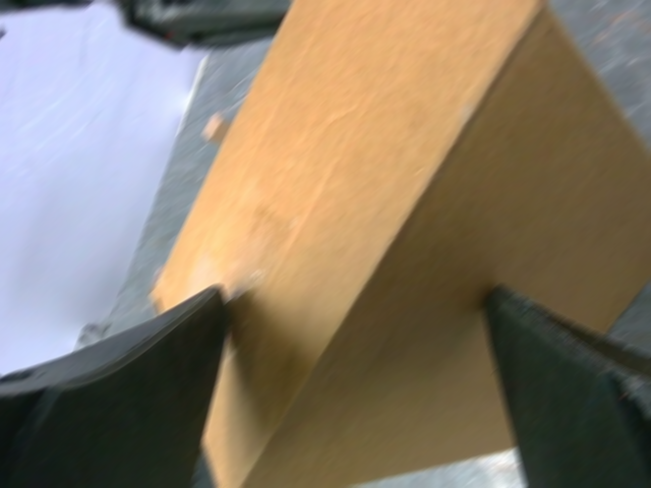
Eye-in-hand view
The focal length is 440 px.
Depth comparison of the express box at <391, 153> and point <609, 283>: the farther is point <609, 283>.
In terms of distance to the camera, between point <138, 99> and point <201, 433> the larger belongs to point <138, 99>.
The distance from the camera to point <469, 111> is 9.8 centimeters.
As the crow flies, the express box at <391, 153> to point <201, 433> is 9.4 centimeters.
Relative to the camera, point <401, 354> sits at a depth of 13.0 centimeters.
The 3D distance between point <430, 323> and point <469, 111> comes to 6.3 centimeters.
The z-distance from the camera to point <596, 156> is 13.0 centimeters.
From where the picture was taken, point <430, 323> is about 13.0 centimeters away.
